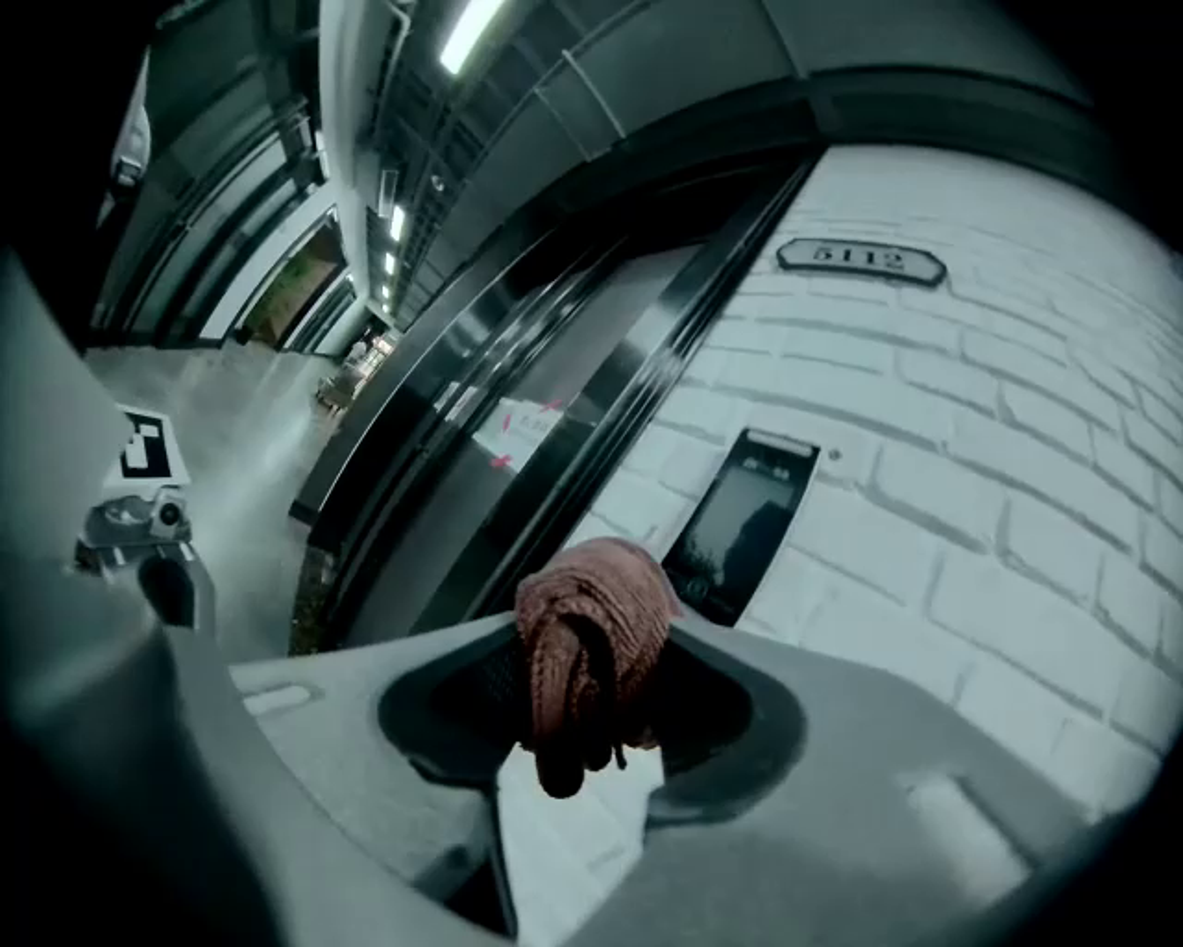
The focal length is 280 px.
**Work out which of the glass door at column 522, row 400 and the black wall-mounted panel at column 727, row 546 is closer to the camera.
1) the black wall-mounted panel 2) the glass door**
1

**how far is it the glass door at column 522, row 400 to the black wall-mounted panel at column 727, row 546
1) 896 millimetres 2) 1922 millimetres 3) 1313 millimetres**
1

